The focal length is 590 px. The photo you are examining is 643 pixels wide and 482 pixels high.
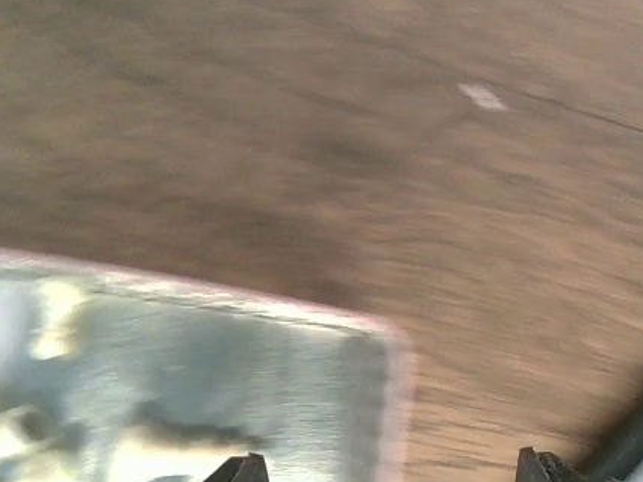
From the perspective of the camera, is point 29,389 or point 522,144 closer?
point 29,389

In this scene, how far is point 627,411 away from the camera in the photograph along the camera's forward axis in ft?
0.726

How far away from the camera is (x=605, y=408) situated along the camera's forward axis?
22.1cm

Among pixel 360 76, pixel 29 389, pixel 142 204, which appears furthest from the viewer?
pixel 360 76

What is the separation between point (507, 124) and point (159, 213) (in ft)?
0.467

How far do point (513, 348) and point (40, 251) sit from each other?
0.174m

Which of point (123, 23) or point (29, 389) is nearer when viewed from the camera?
point (29, 389)

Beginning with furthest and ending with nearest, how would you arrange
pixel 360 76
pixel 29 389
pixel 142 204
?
pixel 360 76
pixel 142 204
pixel 29 389

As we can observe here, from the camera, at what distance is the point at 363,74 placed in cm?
24.1

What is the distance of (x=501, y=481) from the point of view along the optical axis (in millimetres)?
210

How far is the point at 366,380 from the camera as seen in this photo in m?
0.211

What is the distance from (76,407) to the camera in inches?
7.83

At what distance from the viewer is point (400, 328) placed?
220 millimetres

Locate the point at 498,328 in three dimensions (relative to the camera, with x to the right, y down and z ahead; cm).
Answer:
(6.9, 3.4, 22.3)

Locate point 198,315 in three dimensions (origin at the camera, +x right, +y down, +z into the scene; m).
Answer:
(-0.042, 0.026, 0.209)

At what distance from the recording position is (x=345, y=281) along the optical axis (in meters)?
0.221

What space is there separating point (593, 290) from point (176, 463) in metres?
0.171

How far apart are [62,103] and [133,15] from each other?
4.3 cm

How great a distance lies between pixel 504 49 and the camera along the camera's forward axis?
0.251m

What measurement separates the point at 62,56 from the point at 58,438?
5.29 inches

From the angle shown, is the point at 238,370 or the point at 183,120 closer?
the point at 238,370

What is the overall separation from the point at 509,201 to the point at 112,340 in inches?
6.17

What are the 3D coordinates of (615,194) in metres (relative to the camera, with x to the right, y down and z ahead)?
(0.126, -0.020, 0.242)
